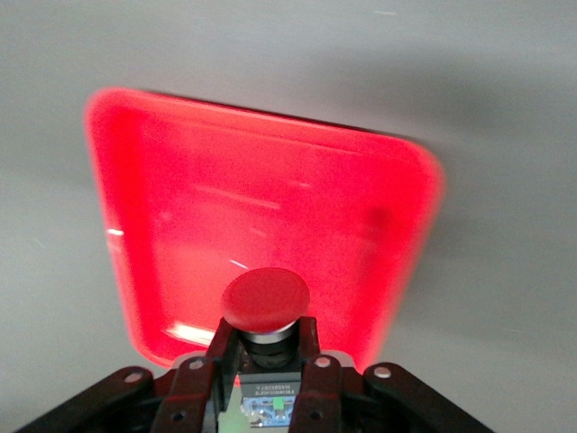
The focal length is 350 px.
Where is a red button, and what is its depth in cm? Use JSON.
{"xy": [265, 299], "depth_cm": 15.1}
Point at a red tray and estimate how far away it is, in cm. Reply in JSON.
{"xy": [217, 191], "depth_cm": 30.9}
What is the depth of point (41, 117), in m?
0.304
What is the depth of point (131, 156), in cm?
29.7
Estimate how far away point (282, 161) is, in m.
0.281
